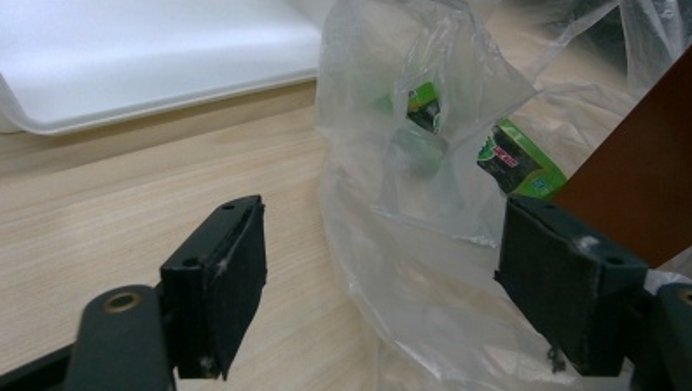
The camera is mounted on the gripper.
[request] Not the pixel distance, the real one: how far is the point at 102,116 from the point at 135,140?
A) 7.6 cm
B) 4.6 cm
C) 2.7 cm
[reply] C
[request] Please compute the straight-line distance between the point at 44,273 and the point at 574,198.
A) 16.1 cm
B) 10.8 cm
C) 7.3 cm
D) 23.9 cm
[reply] D
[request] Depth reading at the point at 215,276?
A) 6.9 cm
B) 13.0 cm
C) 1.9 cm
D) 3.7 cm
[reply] A
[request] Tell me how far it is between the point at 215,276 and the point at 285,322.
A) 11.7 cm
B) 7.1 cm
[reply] A
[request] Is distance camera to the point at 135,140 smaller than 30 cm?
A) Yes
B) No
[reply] A
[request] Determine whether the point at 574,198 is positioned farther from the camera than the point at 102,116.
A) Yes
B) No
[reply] B
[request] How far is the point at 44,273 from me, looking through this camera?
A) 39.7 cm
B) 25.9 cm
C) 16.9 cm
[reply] C
